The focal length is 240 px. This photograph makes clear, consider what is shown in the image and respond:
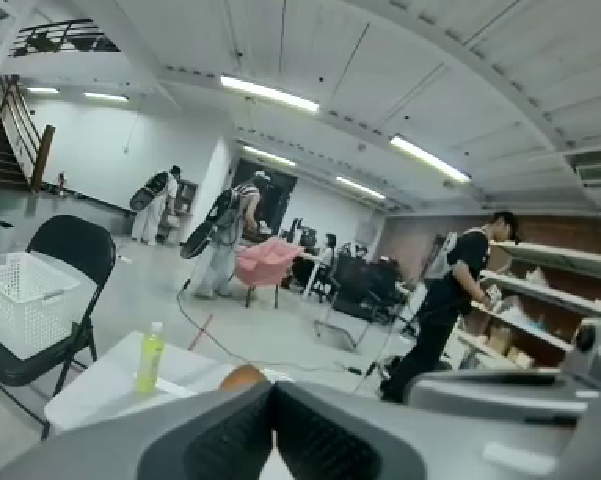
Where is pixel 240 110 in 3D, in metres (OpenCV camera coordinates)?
(-1.067, -2.477, 4.142)

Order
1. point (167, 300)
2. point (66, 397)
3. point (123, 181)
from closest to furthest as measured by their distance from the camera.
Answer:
point (66, 397), point (167, 300), point (123, 181)

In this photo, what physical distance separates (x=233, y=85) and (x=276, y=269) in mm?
2282

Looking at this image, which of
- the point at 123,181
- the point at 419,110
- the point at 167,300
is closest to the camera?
the point at 167,300

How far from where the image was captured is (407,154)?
348.3cm

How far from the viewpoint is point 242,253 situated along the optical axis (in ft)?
9.759

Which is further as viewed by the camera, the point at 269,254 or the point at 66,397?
the point at 269,254

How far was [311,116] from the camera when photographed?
10.921 ft

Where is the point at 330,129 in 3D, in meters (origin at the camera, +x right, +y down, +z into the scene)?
(0.532, -1.895, 3.931)

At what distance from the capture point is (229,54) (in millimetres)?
2514

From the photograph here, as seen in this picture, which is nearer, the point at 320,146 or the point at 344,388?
the point at 344,388

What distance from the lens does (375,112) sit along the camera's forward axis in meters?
2.965

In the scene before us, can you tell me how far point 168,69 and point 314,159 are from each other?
3.347 m

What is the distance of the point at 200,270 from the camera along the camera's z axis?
237.7cm

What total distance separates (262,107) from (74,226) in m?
3.870

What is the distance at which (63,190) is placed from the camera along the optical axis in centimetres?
360.1

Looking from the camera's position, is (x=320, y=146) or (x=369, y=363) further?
(x=320, y=146)

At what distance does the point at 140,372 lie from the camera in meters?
0.500

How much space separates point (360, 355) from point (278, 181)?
416.9 cm

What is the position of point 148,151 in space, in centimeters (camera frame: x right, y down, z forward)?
(-301.7, -188.2, 411.2)

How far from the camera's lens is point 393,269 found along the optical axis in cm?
431.7

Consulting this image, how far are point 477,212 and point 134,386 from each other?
5154mm

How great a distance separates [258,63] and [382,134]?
79.51 inches
